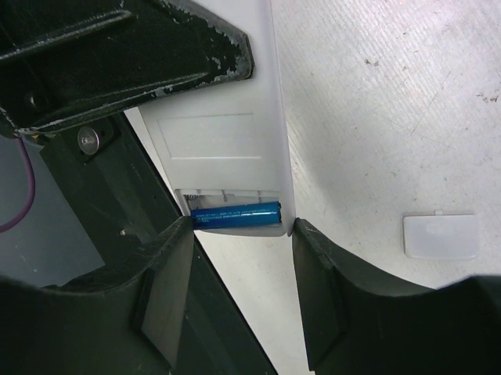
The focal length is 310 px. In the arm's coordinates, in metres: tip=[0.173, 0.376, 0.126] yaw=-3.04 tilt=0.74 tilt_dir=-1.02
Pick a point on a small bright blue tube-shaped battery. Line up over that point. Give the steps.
Small bright blue tube-shaped battery: at (260, 214)
Where the gripper would land: (242, 225)
Gap right in the image ~ 0.012 m
Gap up in the image ~ 0.010 m
Image right, in the arm's axes = (cos(yaw), sin(yaw)) = (cos(-3.04), sin(-3.04)) = (-0.995, -0.101)
Image up, in the arm's axes = (-sin(yaw), cos(yaw)) = (0.101, -0.995)
Move = gap right * image right + gap up * image up = 0.012 * (-0.995, -0.101) + 0.010 * (0.101, -0.995) = (-0.011, -0.011) m
Goal = tip + move = (0.173, 0.376) + (-0.011, -0.011) = (0.162, 0.365) m
Distance to move = sqrt((-0.011)**2 + (-0.011)**2) = 0.016 m
Lined up before the move (within 0.02 m)? 0.016 < 0.02, so yes
